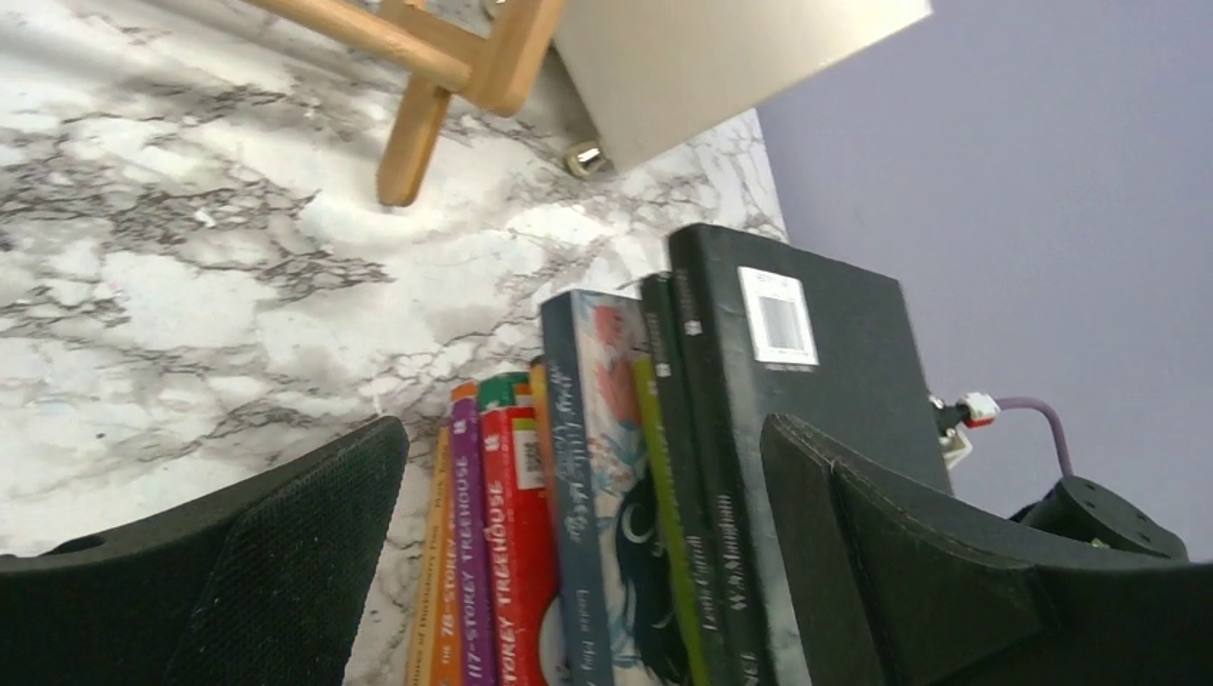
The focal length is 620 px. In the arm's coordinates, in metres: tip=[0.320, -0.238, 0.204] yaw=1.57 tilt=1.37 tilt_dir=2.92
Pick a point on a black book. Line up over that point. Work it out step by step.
Black book: pixel (797, 335)
Where the gripper would land: (271, 510)
Offset right in the image ≈ 0.084 m
Offset up in the image ≈ 0.046 m
Image right, in the arm's axes = (cos(yaw), sin(yaw)) = (cos(1.57), sin(1.57)) = (0.001, 1.000)
Image up, in the arm's axes = (-sin(yaw), cos(yaw)) = (-1.000, 0.001)
Move = offset right × image right + offset up × image up = 0.084 × (0.001, 1.000) + 0.046 × (-1.000, 0.001) = (-0.046, 0.084) m
New position = tip + move = (0.320, -0.238) + (-0.046, 0.084) = (0.274, -0.154) m
Length of the move = √((-0.046)² + 0.084²) = 0.096 m
Lined up to begin with (within 0.02 m)? 0.096 ≥ 0.02, so no
